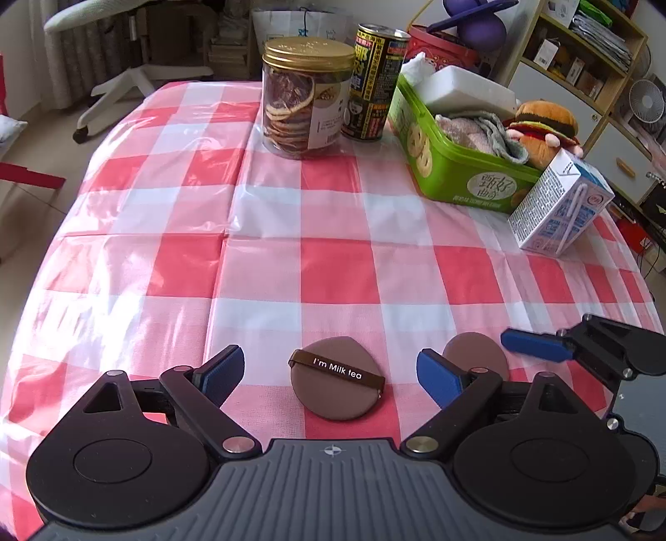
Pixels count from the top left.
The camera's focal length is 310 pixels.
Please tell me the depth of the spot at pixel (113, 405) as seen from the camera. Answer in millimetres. 76 millimetres
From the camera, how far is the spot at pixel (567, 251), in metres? 0.287 metres
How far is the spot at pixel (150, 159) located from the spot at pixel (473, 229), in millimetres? 328 millimetres
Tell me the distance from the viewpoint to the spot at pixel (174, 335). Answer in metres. 0.177 metres
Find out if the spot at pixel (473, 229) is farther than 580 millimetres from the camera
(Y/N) N
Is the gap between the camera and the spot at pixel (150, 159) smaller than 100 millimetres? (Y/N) N
